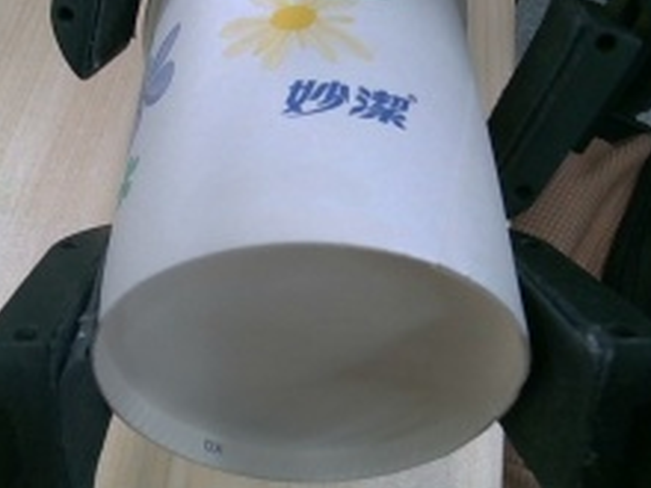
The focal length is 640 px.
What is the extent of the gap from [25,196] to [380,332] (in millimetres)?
124

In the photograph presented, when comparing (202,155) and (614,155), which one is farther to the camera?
(614,155)

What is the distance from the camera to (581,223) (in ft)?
0.989

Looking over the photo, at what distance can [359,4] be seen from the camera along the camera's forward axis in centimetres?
7.6

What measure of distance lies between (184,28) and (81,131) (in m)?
0.101

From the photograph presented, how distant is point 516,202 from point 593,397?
5.6 cm

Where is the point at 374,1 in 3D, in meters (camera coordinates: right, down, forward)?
(0.006, -0.029, 0.077)

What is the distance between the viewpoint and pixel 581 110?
0.358 ft

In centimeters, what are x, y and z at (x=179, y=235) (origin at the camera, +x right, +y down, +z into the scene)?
(-1.5, -0.1, 6.2)

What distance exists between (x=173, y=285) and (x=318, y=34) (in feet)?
0.108

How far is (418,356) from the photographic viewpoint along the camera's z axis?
72 millimetres

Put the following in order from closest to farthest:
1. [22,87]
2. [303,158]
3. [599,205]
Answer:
[303,158], [22,87], [599,205]

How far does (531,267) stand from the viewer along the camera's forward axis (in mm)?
83

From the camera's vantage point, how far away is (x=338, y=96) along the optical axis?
68 millimetres

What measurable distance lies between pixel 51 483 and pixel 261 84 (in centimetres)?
5.0

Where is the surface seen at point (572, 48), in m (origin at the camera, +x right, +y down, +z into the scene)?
(0.037, -0.030, 0.103)

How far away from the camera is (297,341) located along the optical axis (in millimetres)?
69

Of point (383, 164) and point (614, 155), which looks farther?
point (614, 155)

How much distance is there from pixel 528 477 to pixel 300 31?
23.0cm

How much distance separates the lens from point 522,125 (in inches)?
4.43

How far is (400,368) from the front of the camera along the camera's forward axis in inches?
2.89

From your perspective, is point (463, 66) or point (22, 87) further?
point (22, 87)

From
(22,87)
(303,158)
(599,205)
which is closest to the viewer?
(303,158)
